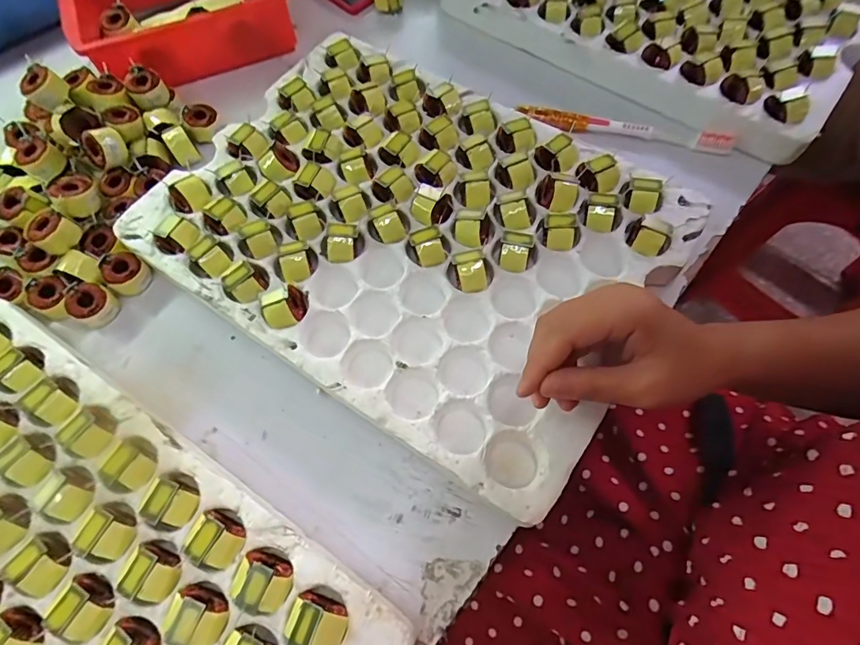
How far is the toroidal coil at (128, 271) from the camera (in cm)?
37.2
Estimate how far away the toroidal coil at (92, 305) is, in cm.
36.1
